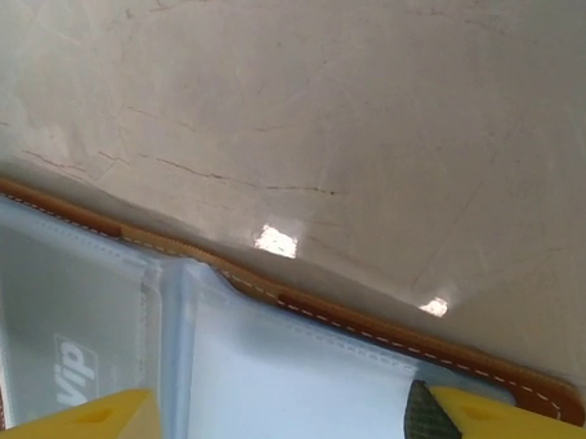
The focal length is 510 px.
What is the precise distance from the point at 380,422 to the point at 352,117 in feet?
0.194

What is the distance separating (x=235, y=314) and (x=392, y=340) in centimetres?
3.3

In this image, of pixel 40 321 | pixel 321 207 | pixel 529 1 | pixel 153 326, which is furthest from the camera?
pixel 40 321

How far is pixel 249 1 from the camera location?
0.299 ft

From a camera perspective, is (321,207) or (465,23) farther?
(321,207)

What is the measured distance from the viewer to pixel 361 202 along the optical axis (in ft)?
0.310

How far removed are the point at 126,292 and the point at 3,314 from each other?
0.056 meters

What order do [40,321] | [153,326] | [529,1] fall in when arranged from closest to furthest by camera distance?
[529,1], [153,326], [40,321]

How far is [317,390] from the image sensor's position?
0.104 meters

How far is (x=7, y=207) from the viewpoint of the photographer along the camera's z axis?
13.3 cm

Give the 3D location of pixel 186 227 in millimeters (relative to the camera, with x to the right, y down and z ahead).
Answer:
(-24, 2, 115)

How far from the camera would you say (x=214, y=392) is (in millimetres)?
119

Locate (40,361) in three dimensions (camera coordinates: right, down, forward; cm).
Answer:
(-7.5, 4.2, 14.6)

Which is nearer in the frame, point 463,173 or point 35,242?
point 463,173

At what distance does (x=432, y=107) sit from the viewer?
8.4 centimetres

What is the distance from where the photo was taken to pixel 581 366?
8.7 centimetres

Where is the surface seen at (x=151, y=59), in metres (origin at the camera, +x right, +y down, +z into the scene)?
(-0.030, -0.033, 0.104)

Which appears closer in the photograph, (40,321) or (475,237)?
(475,237)

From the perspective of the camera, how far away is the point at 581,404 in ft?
0.291

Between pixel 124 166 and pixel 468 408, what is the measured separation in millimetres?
88

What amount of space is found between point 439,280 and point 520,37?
0.139 ft

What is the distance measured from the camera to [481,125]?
8.1cm

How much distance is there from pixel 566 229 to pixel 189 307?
76 millimetres
